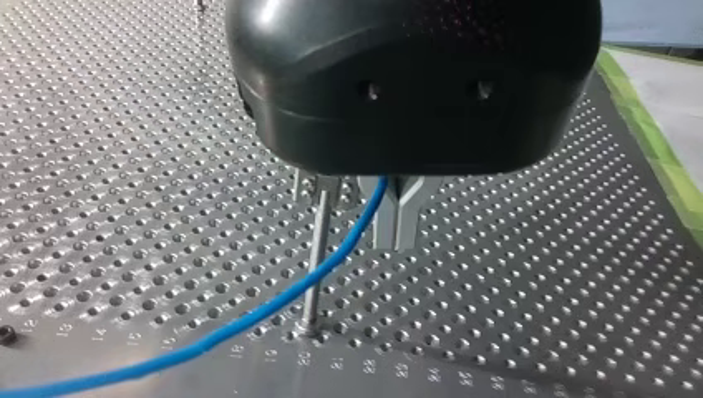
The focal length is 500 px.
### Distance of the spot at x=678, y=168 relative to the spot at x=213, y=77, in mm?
512mm

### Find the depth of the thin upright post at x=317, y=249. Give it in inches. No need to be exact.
11in

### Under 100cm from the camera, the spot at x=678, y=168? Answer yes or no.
yes

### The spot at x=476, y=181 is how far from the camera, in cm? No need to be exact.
47cm

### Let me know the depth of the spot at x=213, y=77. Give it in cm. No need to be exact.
54cm

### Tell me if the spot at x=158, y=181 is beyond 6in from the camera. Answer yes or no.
yes

